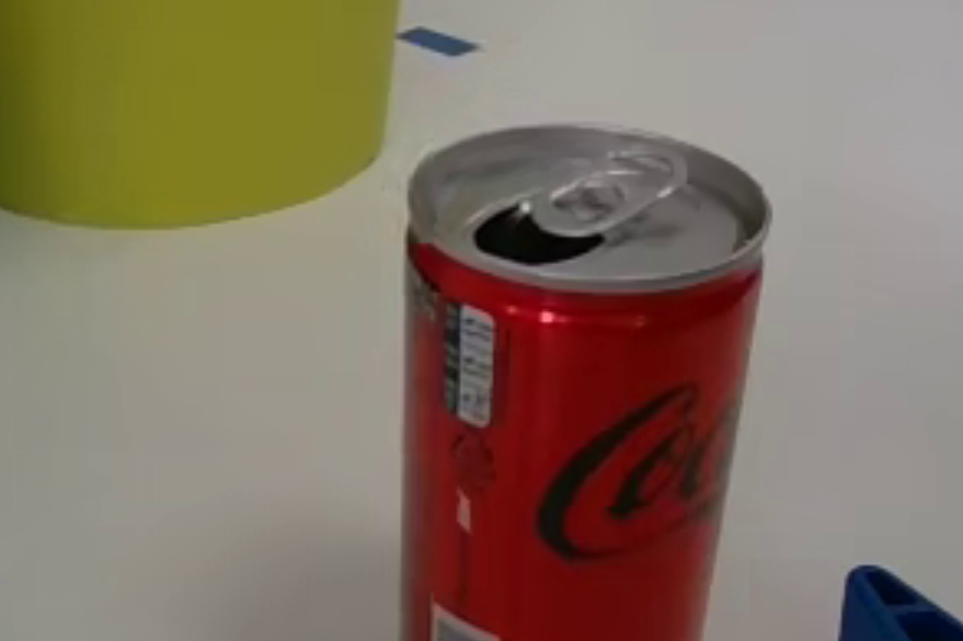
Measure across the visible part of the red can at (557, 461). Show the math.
Physical size ≈ 4.8 cm
Opposite edges: (407, 439), (725, 486)
Size in pixels = √((725 - 407)² + (486 - 439)²) = 321 px
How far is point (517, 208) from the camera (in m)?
0.19
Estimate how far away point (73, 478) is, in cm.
29.6
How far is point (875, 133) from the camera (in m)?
0.47
